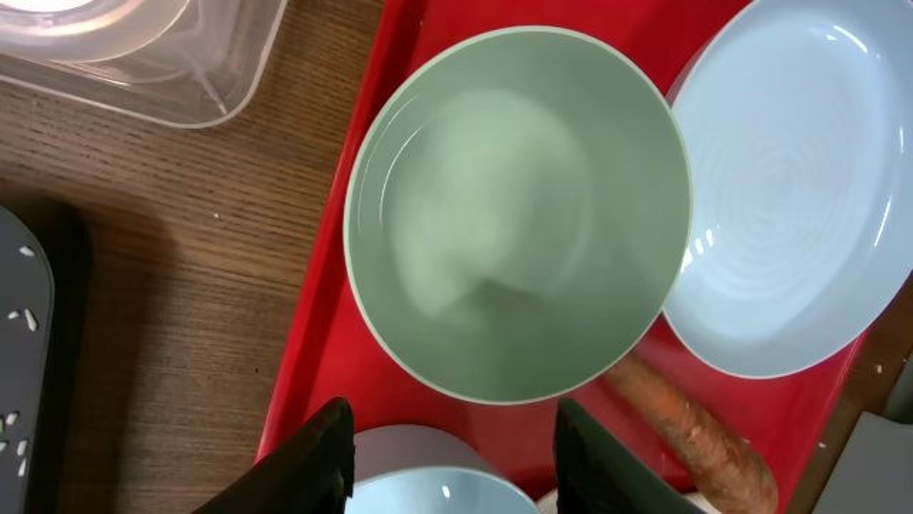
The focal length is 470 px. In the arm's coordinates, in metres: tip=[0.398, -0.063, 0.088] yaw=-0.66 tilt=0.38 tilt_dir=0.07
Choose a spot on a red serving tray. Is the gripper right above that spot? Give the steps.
Red serving tray: pixel (337, 364)
Where the gripper would land: (400, 323)
Error right in the image ≈ -0.020 m
Error up in the image ≈ -0.028 m
Image right, in the arm's axes = (cos(yaw), sin(yaw)) = (cos(-0.66), sin(-0.66)) = (0.790, -0.613)
Image up, in the arm's axes = (-sin(yaw), cos(yaw)) = (0.613, 0.790)
Move = error right × image right + error up × image up = -0.020 × (0.790, -0.613) + (-0.028) × (0.613, 0.790) = (-0.033, -0.010) m
Target = tip + move = (0.398, -0.063) + (-0.033, -0.010) = (0.365, -0.073) m
Length of the move = √((-0.033)² + (-0.010)²) = 0.034 m
Lined up (within 0.02 m)? 0.034 ≥ 0.02, so no
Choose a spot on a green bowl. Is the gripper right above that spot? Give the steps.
Green bowl: pixel (518, 202)
Where the gripper would land: (400, 323)
Error right in the image ≈ 0.054 m
Error up in the image ≈ 0.037 m
Image right, in the arm's axes = (cos(yaw), sin(yaw)) = (cos(-0.66), sin(-0.66)) = (0.790, -0.613)
Image up, in the arm's axes = (-sin(yaw), cos(yaw)) = (0.613, 0.790)
Move = error right × image right + error up × image up = 0.054 × (0.790, -0.613) + 0.037 × (0.613, 0.790) = (0.065, -0.004) m
Target = tip + move = (0.398, -0.063) + (0.065, -0.004) = (0.463, -0.067) m
Length of the move = √(0.065² + (-0.004)²) = 0.065 m
Lined up (within 0.02 m)? 0.065 ≥ 0.02, so no
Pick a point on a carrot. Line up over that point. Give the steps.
Carrot: pixel (728, 469)
Where the gripper would land: (400, 323)
Error right in the image ≈ 0.161 m
Error up in the image ≈ -0.093 m
Image right, in the arm's axes = (cos(yaw), sin(yaw)) = (cos(-0.66), sin(-0.66)) = (0.790, -0.613)
Image up, in the arm's axes = (-sin(yaw), cos(yaw)) = (0.613, 0.790)
Move = error right × image right + error up × image up = 0.161 × (0.790, -0.613) + (-0.093) × (0.613, 0.790) = (0.070, -0.172) m
Target = tip + move = (0.398, -0.063) + (0.070, -0.172) = (0.468, -0.235) m
Length of the move = √(0.070² + (-0.172)²) = 0.186 m
Lined up before moving (within 0.02 m)? 0.186 ≥ 0.02, so no
